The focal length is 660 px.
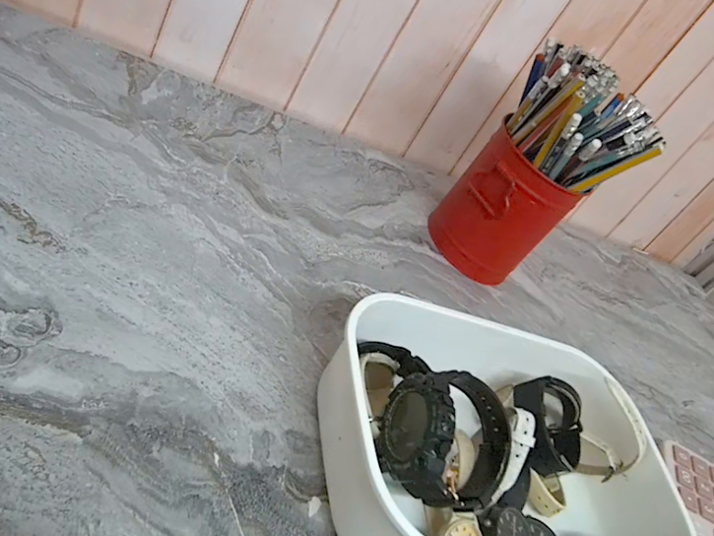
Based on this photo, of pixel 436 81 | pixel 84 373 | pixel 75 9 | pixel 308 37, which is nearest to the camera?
pixel 84 373

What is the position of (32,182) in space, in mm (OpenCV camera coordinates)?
(-211, -52, 412)

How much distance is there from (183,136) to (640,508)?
1.357 feet

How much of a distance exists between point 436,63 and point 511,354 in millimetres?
312

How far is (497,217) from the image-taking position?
1.850 ft

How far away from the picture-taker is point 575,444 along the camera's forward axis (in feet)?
1.530

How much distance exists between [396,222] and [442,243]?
45 mm

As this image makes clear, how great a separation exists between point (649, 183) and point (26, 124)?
688mm

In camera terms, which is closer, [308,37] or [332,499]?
[332,499]

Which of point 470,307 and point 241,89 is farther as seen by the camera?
point 241,89

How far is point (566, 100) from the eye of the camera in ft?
1.639

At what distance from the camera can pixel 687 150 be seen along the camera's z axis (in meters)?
0.796

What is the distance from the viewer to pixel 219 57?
0.616m

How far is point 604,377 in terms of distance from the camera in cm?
49.1

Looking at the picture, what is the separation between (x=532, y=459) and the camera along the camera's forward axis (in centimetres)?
44.8

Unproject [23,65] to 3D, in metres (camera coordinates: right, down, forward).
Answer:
(-0.251, -0.142, 0.475)

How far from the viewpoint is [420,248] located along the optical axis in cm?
59.6
